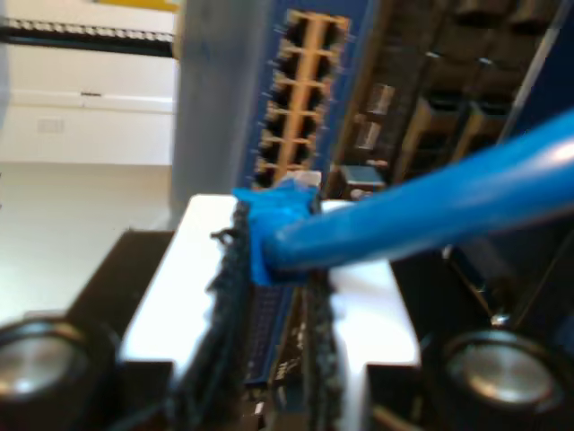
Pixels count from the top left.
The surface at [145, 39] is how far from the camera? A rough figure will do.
roughly 836 mm
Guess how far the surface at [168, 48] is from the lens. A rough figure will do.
roughly 849 mm
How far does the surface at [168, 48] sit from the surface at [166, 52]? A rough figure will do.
roughly 6 mm
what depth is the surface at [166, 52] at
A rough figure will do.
roughly 852 mm
